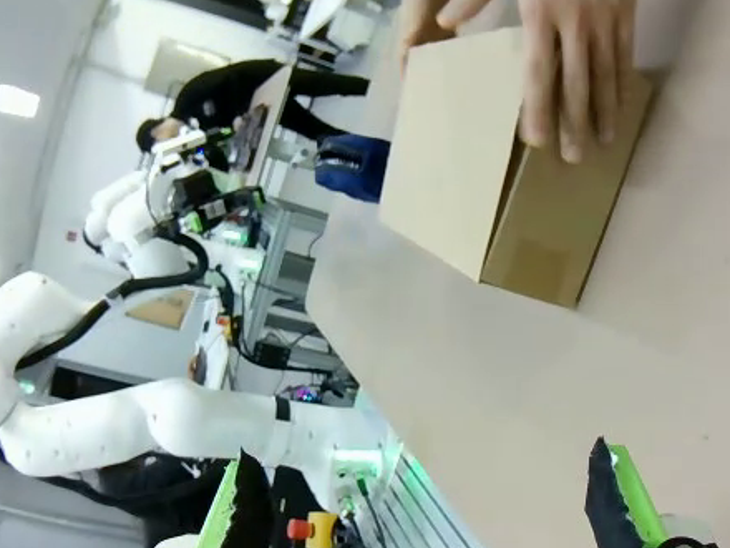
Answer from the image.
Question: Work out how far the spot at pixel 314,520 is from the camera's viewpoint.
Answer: about 1067 millimetres

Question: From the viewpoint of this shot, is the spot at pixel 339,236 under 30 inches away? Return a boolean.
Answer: false

